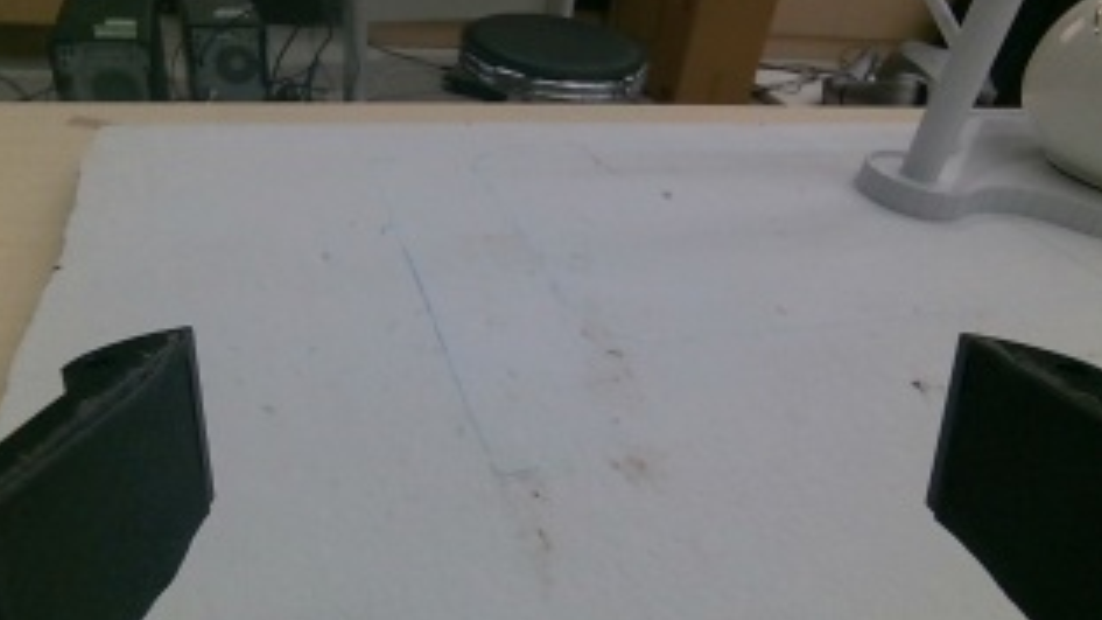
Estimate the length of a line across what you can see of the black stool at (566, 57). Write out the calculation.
Physical span ≈ 30.3 cm
Edges: (460, 57), (645, 57)
Apparent span = 645 − 460 = 185 px
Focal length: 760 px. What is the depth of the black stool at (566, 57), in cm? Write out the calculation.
Depth = focal length × physical span ÷ apparent span = 760 × 30.3 ÷ 185 = 124.5 cm
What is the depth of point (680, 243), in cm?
34.7
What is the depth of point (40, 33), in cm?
208.6
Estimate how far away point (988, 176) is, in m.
0.42
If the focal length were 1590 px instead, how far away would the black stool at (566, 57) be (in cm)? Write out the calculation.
Depth = focal length × physical span ÷ apparent span = 1590 × 30.3 ÷ 185 = 260.4 cm
